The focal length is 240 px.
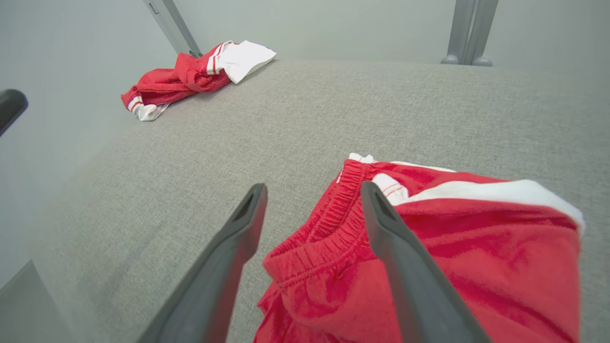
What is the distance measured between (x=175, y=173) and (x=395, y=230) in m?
0.286

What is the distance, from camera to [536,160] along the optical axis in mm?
181

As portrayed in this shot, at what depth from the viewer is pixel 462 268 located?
0.377 feet

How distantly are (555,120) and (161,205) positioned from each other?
403 millimetres

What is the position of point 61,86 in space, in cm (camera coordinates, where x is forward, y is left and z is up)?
(66.0, 71.7, 24.8)

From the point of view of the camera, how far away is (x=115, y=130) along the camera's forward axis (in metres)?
0.469

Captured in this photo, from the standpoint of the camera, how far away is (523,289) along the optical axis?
0.101 m

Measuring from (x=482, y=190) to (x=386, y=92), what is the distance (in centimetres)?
19.2

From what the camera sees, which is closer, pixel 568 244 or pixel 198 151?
pixel 568 244

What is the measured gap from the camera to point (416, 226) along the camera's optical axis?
0.452ft

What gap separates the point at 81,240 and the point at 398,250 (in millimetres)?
371

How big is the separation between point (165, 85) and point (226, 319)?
17.33 inches

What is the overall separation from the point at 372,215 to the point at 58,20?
3.263 feet

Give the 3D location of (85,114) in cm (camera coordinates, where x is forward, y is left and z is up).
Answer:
(72.5, 69.7, 18.0)

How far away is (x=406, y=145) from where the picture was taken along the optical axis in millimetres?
222

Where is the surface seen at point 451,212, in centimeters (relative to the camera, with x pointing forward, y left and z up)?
(12.7, -8.0, -2.3)

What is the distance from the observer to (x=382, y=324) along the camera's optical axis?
0.106 m

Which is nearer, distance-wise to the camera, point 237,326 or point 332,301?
point 332,301

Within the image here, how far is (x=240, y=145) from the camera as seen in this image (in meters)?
0.287

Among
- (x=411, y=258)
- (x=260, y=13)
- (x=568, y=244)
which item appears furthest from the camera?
(x=260, y=13)

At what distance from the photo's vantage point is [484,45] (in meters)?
0.496

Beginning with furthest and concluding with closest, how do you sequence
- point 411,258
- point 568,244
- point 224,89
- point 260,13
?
point 260,13
point 224,89
point 568,244
point 411,258

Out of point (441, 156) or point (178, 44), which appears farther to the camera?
point (178, 44)
